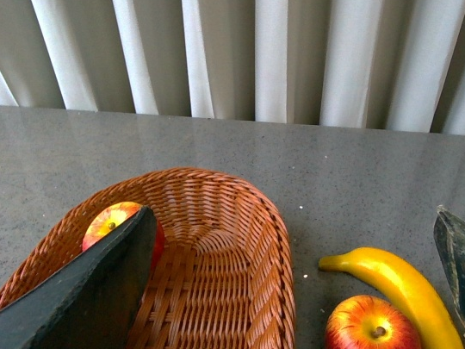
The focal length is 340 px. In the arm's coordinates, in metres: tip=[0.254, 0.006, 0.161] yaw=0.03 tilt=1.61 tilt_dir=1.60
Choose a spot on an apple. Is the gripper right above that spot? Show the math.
Apple: at (371, 328)
Spot straight below the gripper: below the image
Offset right in the image ≈ 0.083 m
Offset up in the image ≈ 0.090 m
Image right, in the arm's axes = (cos(yaw), sin(yaw)) = (cos(0.03), sin(0.03)) = (1.000, 0.030)
Image up, in the arm's axes = (-sin(yaw), cos(yaw)) = (-0.030, 1.000)
Move = offset right × image right + offset up × image up = 0.083 × (1.000, 0.030) + 0.090 × (-0.030, 1.000) = (0.080, 0.092) m
New position = tip + move = (0.254, 0.006) + (0.080, 0.092) = (0.334, 0.098) m
Distance to move = √(0.080² + 0.092²) = 0.122 m
Lined up (within 0.02 m)? 0.122 ≥ 0.02, so no
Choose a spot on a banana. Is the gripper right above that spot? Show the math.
Banana: at (399, 284)
Spot straight below the gripper: below the image
Offset right in the image ≈ 0.129 m
Offset up in the image ≈ 0.147 m
Image right, in the arm's axes = (cos(yaw), sin(yaw)) = (cos(0.03), sin(0.03)) = (1.000, 0.030)
Image up, in the arm's axes = (-sin(yaw), cos(yaw)) = (-0.030, 1.000)
Move = offset right × image right + offset up × image up = 0.129 × (1.000, 0.030) + 0.147 × (-0.030, 1.000) = (0.125, 0.151) m
New position = tip + move = (0.254, 0.006) + (0.125, 0.151) = (0.379, 0.157) m
Distance to move = √(0.125² + 0.151²) = 0.196 m
Lined up (within 0.02 m)? 0.196 ≥ 0.02, so no
